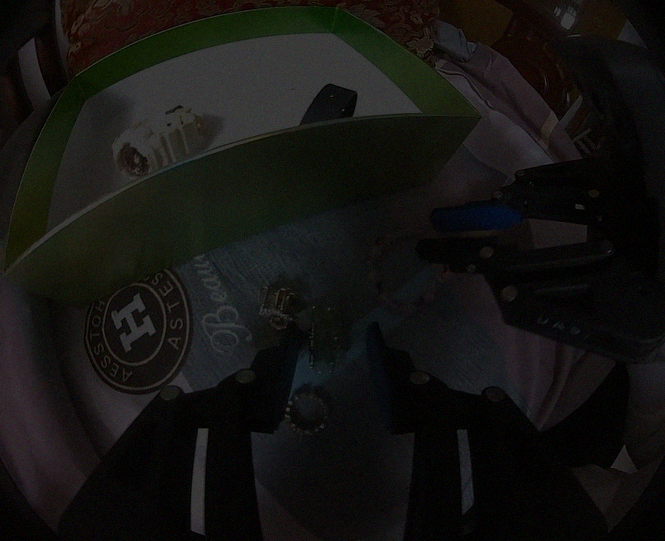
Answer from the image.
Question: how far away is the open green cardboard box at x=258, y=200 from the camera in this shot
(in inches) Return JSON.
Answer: {"value_in": 4.5}

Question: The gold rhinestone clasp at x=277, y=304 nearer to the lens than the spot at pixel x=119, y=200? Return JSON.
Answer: {"value": false}

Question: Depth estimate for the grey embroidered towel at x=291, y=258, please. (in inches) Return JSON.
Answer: {"value_in": 5.6}

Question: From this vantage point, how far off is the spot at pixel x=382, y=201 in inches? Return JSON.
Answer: {"value_in": 6.6}

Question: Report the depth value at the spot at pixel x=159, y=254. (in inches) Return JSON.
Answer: {"value_in": 4.4}

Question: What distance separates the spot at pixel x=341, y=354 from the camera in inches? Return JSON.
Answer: {"value_in": 5.0}

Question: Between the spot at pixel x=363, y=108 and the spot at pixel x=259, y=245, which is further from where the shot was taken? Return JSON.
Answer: {"value": "spot at pixel x=363, y=108"}

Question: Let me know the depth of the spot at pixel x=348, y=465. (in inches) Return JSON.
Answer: {"value_in": 4.0}

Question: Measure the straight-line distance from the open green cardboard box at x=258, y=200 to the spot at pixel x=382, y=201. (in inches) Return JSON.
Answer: {"value_in": 3.5}

